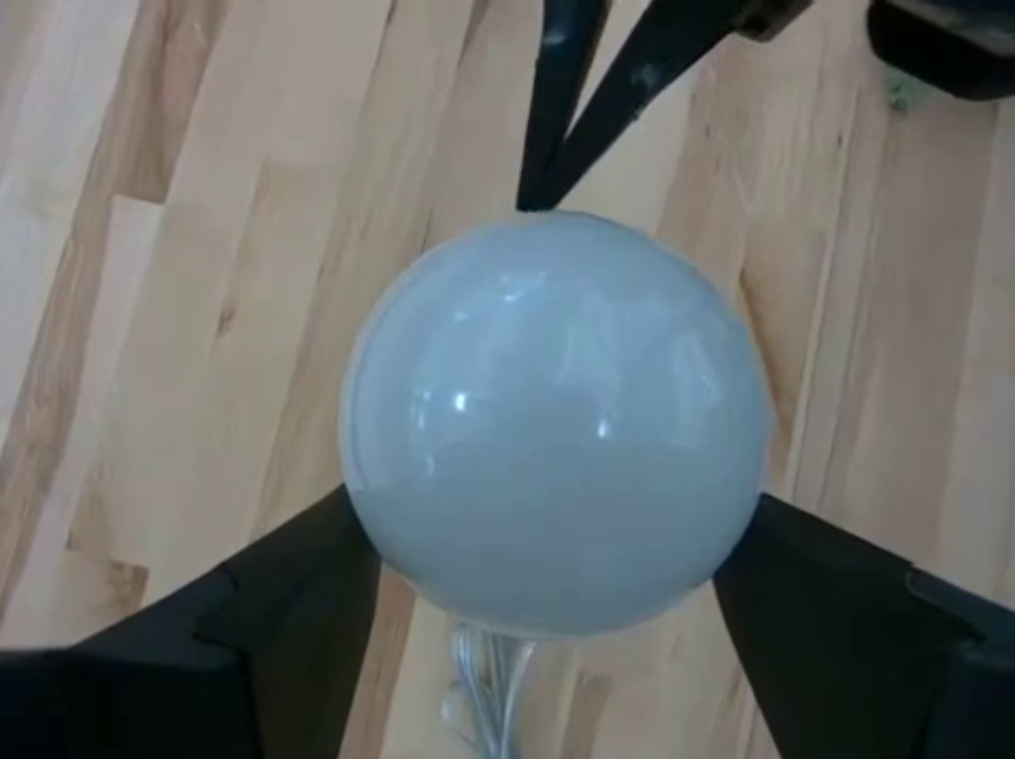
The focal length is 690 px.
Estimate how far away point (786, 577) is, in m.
0.08
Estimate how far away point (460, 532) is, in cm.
8.3
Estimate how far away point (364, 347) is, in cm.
9.3
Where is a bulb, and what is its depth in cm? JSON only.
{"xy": [554, 407], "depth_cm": 8.1}
